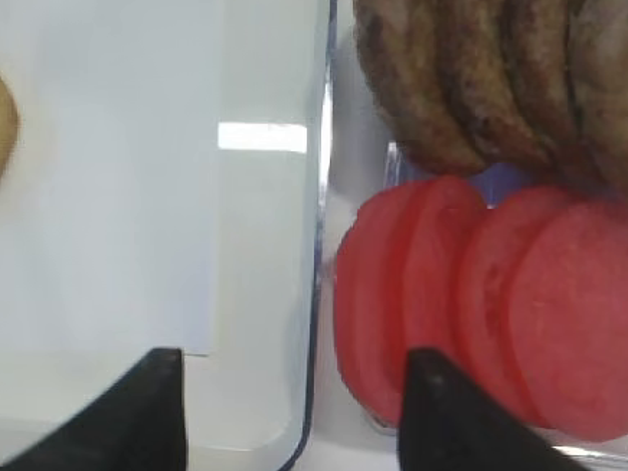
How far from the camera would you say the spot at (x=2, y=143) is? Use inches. About 11.4 in.
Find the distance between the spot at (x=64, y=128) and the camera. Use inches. About 11.8 in.
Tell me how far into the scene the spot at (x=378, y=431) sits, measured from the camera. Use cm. About 27.2 cm.
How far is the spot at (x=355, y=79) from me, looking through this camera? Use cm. About 28.6 cm.
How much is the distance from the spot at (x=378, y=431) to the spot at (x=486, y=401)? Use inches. About 7.2 in.
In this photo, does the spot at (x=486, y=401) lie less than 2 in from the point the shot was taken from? No.
